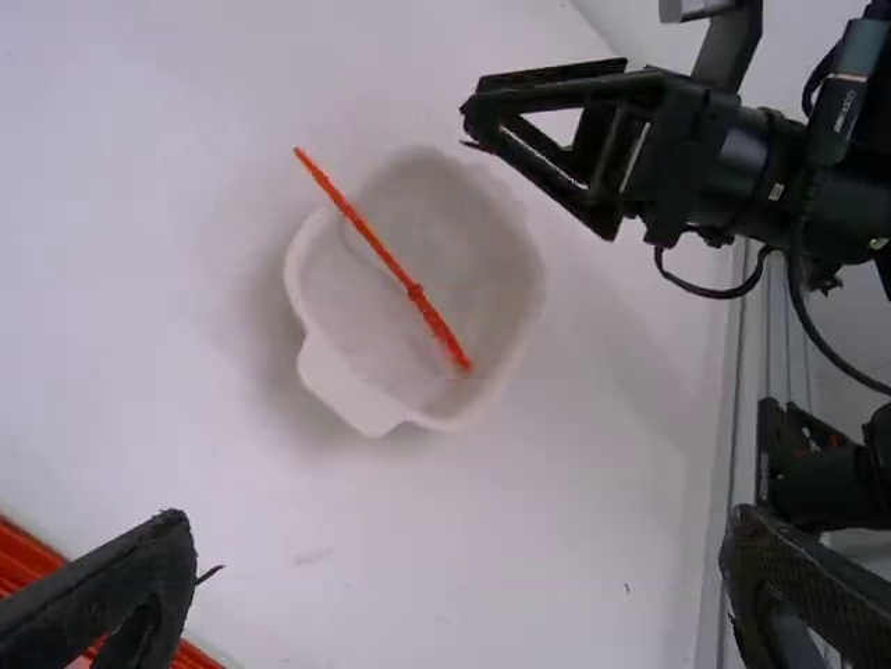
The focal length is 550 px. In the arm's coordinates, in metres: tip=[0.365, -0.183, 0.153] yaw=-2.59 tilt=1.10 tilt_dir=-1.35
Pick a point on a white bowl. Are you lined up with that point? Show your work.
White bowl: pixel (318, 374)
Spot straight below the gripper: (222, 615)
Gap right in the picture ≈ 0.013 m
Gap up in the picture ≈ 0.100 m
Picture right, in the arm's axes = (cos(yaw), sin(yaw)) = (cos(-2.59), sin(-2.59)) = (-0.852, -0.524)
Picture up, in the arm's axes = (-sin(yaw), cos(yaw)) = (0.524, -0.852)
Move = gap right × picture right + gap up × picture up = 0.013 × (-0.852, -0.524) + 0.100 × (0.524, -0.852) = (0.041, -0.092) m
New position = tip + move = (0.365, -0.183) + (0.041, -0.092) = (0.406, -0.275) m
Distance to move = √(0.041² + (-0.092)²) = 0.101 m
Lined up (within 0.02 m)? 0.101 ≥ 0.02, so no
